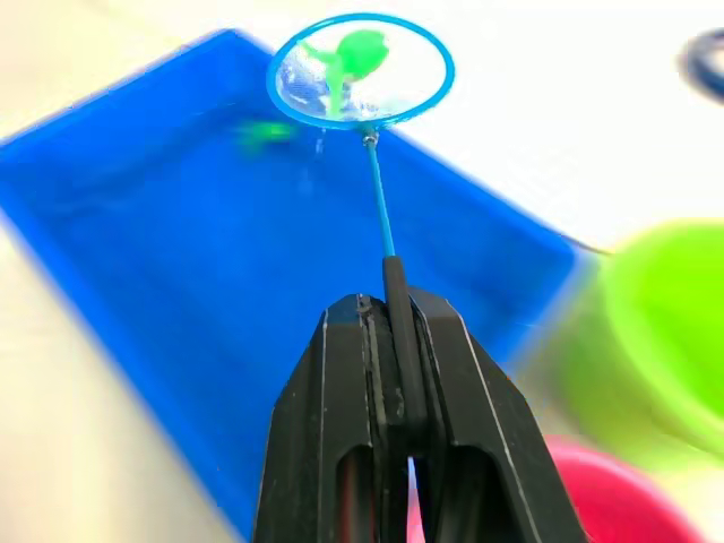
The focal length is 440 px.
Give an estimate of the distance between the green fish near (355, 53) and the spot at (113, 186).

Somewhere around 0.221 meters.

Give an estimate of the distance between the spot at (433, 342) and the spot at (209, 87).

Somewhere around 0.325 meters.

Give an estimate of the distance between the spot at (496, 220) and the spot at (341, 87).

Somewhere around 0.107 meters.

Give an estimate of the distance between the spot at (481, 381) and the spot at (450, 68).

Somewhere around 0.163 meters.

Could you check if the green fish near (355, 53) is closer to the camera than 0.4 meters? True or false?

True

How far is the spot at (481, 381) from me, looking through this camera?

Somewhere near 0.062 meters.

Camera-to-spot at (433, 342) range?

Around 0.067 meters.

